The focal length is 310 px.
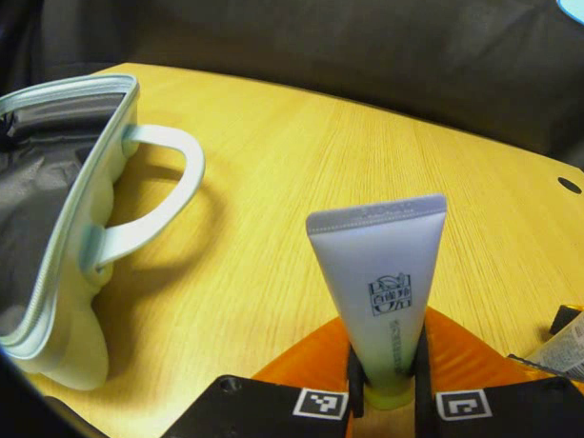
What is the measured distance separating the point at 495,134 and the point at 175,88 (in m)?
0.587

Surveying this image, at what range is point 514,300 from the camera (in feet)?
0.613

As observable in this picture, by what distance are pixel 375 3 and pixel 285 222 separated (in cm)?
41.5

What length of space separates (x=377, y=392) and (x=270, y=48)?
554mm

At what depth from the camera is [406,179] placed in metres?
0.312

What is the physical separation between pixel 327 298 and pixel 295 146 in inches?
8.43

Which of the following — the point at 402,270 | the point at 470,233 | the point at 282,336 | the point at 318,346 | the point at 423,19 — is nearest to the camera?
the point at 402,270

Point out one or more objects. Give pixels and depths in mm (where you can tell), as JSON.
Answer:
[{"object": "white tube", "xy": [378, 268], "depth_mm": 72}, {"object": "pale suitcase", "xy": [57, 258]}, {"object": "suitcase handle", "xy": [191, 172], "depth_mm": 185}]

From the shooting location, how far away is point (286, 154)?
0.321 m

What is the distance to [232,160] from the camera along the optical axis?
30.0cm

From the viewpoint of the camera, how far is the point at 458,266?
0.710 feet

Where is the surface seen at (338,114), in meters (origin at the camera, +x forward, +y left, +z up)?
(0.435, -0.065, 0.179)

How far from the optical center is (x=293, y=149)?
0.330 metres

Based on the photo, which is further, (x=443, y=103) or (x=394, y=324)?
(x=443, y=103)

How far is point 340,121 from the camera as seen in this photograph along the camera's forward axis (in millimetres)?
416

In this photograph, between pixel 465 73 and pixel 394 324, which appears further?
pixel 465 73

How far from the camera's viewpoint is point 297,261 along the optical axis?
0.211 m

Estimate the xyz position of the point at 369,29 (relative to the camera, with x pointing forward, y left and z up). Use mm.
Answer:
(386, -98, 339)
